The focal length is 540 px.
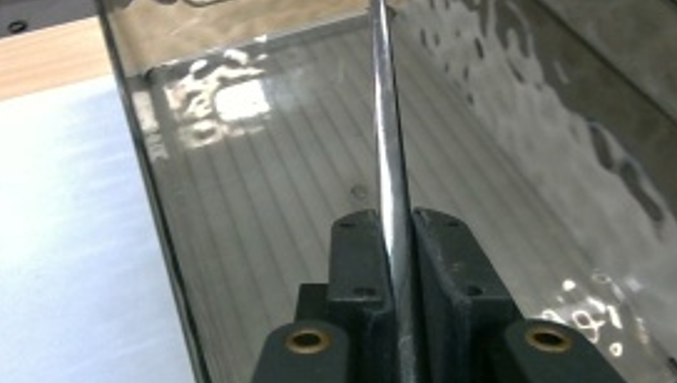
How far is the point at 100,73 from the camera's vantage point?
32.5cm

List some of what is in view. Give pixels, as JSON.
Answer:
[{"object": "thin metal chopstick", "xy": [384, 93]}]

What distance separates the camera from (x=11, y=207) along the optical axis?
0.248m

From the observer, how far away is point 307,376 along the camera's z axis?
6.4 cm

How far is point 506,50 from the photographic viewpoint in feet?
0.763

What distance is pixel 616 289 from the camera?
20.9cm

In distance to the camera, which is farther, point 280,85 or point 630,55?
point 280,85

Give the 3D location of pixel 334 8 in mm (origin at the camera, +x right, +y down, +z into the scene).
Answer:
(-2, -107, 322)

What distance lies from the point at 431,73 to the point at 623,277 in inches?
5.62

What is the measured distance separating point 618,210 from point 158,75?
0.779ft

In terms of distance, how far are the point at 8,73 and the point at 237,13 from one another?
15.0 cm

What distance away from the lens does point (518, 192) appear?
0.787 ft

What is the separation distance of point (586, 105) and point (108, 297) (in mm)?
198

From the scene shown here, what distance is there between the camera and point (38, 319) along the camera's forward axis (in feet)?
0.696

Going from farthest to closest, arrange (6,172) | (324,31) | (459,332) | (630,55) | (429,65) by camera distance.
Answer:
(324,31), (429,65), (6,172), (630,55), (459,332)

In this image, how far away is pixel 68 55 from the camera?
13.38 inches

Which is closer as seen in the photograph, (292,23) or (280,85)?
(280,85)

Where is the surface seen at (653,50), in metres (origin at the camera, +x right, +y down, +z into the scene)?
(0.125, -0.056, 0.213)
